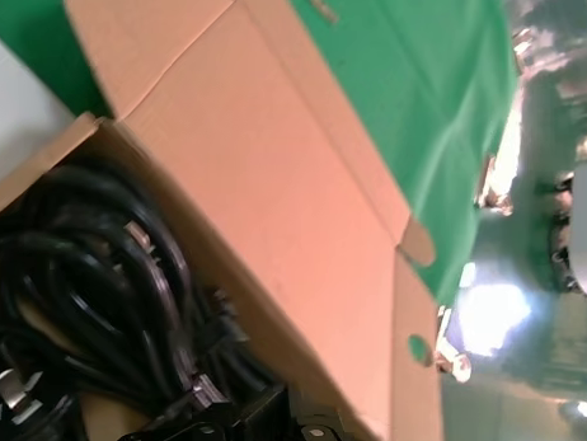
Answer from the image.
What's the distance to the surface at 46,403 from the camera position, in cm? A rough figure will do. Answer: Roughly 17 cm
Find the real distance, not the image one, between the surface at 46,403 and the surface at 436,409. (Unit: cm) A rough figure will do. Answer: Roughly 26 cm
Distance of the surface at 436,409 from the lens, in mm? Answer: Roughly 344 mm
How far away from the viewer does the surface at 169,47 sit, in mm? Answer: Roughly 233 mm
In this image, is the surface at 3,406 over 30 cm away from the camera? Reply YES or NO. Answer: NO
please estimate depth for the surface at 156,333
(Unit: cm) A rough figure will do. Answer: Roughly 18 cm
